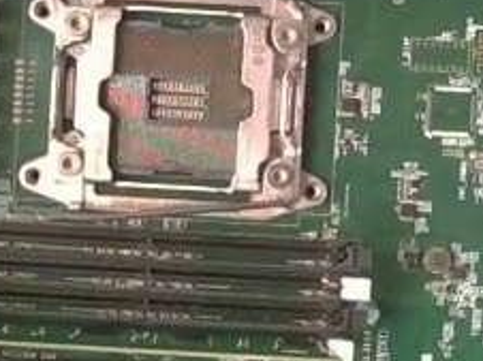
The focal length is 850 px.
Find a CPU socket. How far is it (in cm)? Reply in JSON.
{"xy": [178, 84], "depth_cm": 28.2}
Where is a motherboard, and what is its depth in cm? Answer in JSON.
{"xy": [131, 144], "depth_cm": 28.1}
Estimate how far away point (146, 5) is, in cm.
28.0
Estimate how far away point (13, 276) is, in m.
0.283
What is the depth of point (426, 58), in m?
0.285
